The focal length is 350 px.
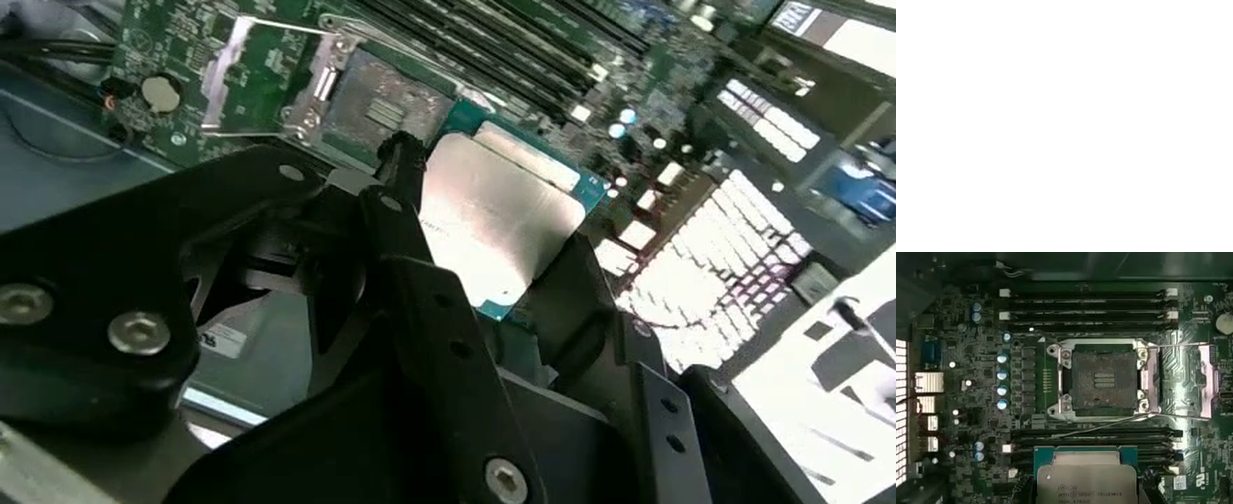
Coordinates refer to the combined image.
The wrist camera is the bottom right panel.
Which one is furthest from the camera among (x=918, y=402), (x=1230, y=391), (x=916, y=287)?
(x=1230, y=391)

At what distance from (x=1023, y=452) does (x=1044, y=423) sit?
0.104 feet

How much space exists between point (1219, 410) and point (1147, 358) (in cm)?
8.4

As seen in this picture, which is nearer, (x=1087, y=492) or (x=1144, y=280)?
(x=1087, y=492)

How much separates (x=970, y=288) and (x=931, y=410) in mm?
115

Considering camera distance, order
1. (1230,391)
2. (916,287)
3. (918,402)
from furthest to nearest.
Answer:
1. (1230,391)
2. (918,402)
3. (916,287)

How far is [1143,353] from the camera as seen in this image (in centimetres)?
31.8

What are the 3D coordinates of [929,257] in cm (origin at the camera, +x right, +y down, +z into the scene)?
(-9.2, -8.2, 23.3)

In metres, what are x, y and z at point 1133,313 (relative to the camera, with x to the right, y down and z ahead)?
(0.064, -0.060, 0.320)

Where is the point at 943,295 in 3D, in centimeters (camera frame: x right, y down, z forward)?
(-11.1, -7.6, 31.9)

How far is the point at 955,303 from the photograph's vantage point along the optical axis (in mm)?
319

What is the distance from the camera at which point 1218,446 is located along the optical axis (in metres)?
0.328

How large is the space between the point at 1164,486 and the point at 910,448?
22.3cm

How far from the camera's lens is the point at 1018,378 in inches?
12.62

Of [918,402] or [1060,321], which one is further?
[1060,321]

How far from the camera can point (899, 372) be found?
268mm

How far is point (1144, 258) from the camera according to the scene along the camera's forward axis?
25.7cm

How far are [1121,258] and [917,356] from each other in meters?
0.187

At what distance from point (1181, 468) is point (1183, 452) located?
0.022 metres

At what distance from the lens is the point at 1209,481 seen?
328 mm

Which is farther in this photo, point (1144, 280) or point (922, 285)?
point (1144, 280)

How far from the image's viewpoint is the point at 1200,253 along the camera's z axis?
0.798 ft

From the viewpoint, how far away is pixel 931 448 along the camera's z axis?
1.003 feet
